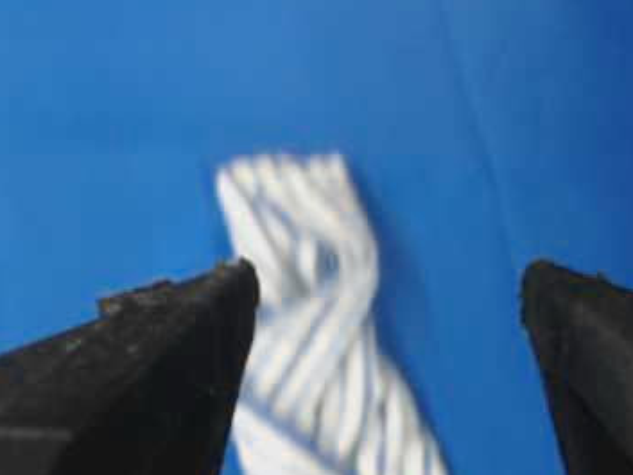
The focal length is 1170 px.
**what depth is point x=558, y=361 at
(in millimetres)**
135 mm

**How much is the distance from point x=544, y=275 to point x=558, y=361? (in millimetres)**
12 mm

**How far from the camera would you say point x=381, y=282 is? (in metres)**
0.581 m

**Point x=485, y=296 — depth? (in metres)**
0.580 m

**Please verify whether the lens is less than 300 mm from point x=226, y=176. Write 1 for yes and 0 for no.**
0

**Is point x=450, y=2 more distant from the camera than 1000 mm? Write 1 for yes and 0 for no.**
0

